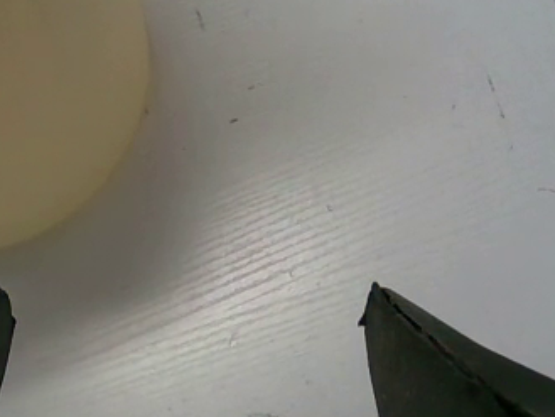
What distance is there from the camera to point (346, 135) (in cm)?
37.0

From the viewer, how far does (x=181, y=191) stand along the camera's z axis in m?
0.37

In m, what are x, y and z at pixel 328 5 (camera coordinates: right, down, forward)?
(0.029, -0.117, 0.392)

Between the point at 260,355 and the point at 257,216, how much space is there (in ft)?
0.24

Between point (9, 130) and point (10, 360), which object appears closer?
point (9, 130)

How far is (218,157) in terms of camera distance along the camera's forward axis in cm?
37.0

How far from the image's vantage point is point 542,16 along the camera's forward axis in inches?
15.09

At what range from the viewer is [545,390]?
3.58 inches

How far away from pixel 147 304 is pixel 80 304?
3.8 centimetres

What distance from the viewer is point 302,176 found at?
365mm

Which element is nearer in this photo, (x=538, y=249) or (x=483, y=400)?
(x=483, y=400)

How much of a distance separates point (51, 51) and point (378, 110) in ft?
0.63

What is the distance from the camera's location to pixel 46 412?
0.34 meters

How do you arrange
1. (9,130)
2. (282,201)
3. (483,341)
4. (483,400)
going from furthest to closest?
1. (282,201)
2. (483,341)
3. (9,130)
4. (483,400)

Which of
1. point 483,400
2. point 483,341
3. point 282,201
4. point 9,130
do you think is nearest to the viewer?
point 483,400

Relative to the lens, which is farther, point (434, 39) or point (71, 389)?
point (434, 39)

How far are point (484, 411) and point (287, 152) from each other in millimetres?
290

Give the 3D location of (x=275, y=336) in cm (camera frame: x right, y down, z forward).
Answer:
(-0.1, 6.7, 34.3)

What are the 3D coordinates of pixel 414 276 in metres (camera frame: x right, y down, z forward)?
(0.070, 0.035, 0.348)

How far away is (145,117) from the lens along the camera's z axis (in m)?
0.38

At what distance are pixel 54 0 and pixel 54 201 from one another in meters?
0.13

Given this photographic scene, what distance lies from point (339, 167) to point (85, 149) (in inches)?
5.39

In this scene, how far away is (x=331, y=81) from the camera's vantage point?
1.244 feet
